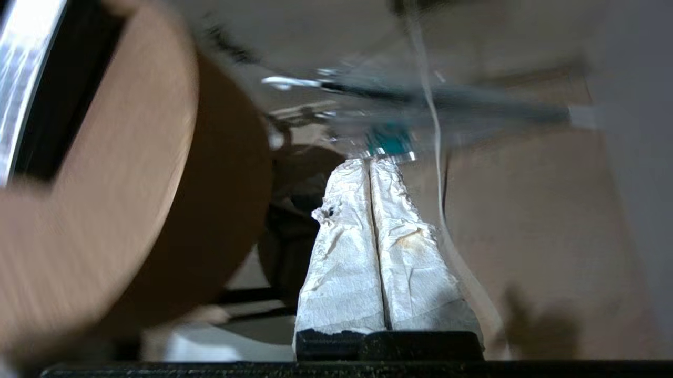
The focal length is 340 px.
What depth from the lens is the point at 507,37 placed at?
0.68 meters

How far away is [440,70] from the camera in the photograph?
30.62 inches

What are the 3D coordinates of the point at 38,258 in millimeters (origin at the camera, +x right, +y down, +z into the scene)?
(-284, 61, 319)

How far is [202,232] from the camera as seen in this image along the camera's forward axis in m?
0.33

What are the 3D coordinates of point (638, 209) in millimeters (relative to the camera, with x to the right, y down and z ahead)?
(599, 30, 658)

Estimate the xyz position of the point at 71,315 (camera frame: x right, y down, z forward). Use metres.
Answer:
(-0.229, 0.105, 0.289)

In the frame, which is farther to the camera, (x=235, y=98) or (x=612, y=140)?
(x=612, y=140)

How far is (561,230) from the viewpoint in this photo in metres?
0.74

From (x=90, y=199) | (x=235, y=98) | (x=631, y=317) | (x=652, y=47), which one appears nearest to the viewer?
(x=90, y=199)

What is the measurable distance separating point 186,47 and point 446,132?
61.8cm

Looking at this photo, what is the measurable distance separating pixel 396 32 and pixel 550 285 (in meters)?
0.63

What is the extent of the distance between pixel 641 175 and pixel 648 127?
0.313 feet

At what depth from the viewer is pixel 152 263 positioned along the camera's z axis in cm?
28.6

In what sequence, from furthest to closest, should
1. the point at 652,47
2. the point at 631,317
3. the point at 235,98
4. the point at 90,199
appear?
the point at 631,317 > the point at 652,47 > the point at 235,98 > the point at 90,199

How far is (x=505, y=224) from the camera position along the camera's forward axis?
78.2cm

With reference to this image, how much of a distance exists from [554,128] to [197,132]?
0.80m

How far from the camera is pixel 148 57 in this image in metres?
0.33

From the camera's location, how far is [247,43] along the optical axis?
64.1 centimetres

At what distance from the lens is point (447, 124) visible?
2.537 feet

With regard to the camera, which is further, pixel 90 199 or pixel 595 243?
pixel 595 243

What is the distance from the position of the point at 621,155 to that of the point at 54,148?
37.03 inches

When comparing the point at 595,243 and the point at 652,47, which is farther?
the point at 595,243

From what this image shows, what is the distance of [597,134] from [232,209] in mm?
821
